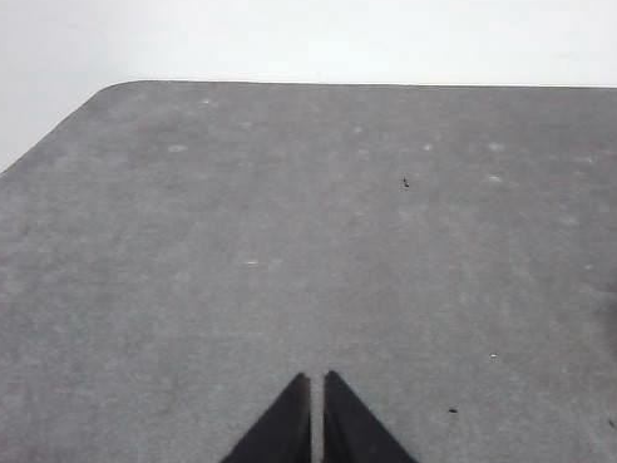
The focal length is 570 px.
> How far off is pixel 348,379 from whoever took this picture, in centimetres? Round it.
The depth is 28cm.
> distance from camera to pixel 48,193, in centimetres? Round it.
Pixel 48,193 sits about 45cm away.
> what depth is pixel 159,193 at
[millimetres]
Its depth is about 454mm.
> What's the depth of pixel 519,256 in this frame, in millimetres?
That's 378mm.
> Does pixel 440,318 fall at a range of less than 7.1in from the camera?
no
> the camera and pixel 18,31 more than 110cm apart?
no
